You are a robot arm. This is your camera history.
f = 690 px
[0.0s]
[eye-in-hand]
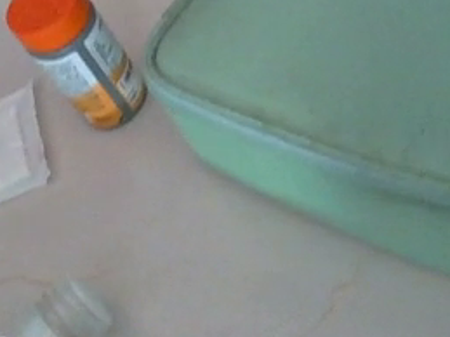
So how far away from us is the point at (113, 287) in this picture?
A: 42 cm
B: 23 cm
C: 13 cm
A

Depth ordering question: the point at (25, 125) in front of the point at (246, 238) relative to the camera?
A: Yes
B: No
B

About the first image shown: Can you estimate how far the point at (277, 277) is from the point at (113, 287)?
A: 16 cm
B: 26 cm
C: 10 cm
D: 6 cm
C

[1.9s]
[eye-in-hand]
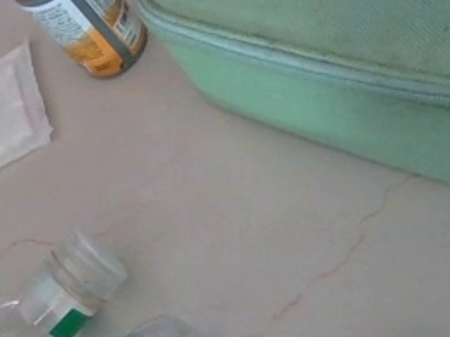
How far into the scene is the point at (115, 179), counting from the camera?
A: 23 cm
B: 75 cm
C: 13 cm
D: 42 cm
D

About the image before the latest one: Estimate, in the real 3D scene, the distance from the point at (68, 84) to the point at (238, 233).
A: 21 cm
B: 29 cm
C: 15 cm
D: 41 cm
C

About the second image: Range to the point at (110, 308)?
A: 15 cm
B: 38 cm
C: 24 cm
B

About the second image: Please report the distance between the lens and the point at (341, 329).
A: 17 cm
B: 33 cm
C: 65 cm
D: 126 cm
B

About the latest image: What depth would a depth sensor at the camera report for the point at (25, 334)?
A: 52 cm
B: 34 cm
B

